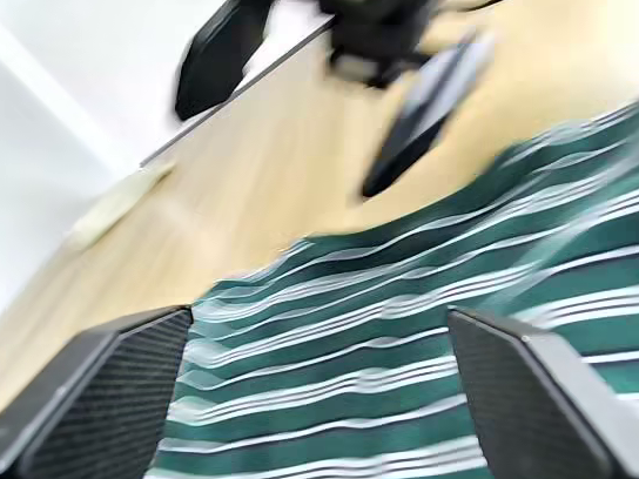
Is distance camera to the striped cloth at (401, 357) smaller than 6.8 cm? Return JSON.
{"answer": false}
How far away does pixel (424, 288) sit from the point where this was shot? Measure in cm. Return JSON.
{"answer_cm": 18.0}
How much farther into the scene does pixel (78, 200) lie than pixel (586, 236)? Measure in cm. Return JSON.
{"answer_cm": 63.8}
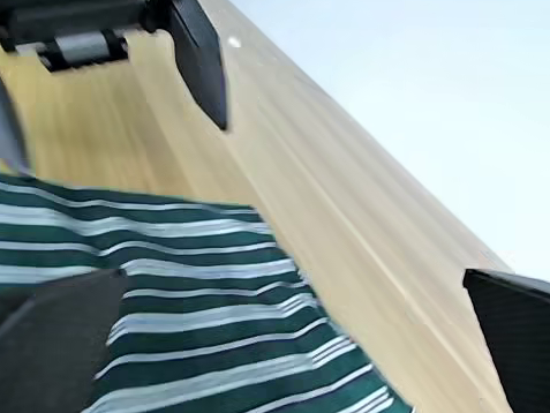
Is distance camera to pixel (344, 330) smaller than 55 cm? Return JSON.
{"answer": true}
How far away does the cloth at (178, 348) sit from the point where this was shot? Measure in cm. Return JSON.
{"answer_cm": 17.8}
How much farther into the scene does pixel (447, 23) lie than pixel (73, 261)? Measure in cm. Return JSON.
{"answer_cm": 43.7}
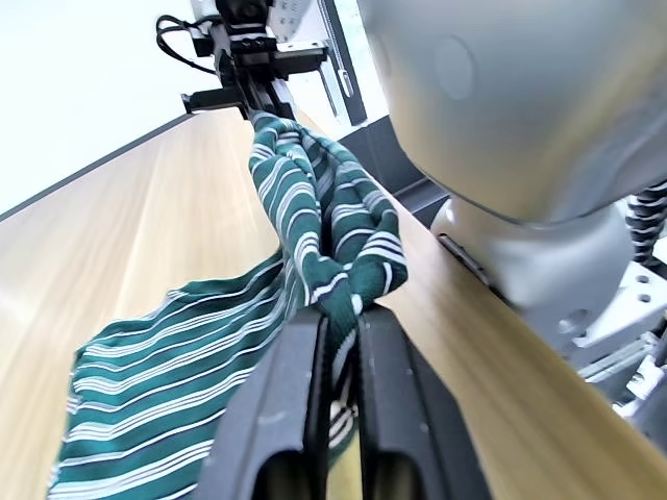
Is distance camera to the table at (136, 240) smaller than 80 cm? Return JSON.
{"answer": true}
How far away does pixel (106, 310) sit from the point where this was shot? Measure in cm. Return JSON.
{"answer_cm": 31.9}
